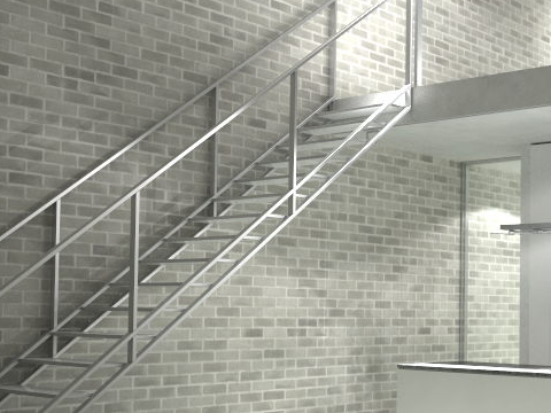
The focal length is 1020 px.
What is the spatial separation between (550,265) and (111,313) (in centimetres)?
414

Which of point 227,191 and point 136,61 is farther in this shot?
point 227,191

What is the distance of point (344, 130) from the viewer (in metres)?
8.71

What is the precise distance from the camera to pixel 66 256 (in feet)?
23.5

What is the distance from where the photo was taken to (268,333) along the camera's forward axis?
8542 mm

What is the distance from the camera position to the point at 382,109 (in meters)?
8.34

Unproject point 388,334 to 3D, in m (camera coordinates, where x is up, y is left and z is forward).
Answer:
(-1.24, -1.09, 9.73)

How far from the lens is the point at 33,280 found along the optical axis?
6.96 metres

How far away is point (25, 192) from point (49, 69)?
0.88m

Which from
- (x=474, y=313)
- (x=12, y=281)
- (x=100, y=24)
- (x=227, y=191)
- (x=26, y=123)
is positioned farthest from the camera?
(x=474, y=313)

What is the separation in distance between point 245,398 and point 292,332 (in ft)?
2.54

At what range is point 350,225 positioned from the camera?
370 inches

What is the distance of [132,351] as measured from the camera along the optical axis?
6363 millimetres

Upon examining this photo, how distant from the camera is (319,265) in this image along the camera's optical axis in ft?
29.7

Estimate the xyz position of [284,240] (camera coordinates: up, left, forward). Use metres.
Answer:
(-0.29, -0.08, 8.74)

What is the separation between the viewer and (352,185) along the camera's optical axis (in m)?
9.45

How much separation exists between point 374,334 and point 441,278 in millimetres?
1235

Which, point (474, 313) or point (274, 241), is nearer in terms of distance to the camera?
point (274, 241)

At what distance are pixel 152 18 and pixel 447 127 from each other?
2.70 metres

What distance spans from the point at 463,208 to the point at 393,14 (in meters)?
2.18

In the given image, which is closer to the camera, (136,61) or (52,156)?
(52,156)

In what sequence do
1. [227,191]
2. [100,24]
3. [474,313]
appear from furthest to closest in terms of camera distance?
[474,313] > [227,191] > [100,24]

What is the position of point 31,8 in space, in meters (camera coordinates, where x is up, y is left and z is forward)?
(1.33, 1.64, 7.09)
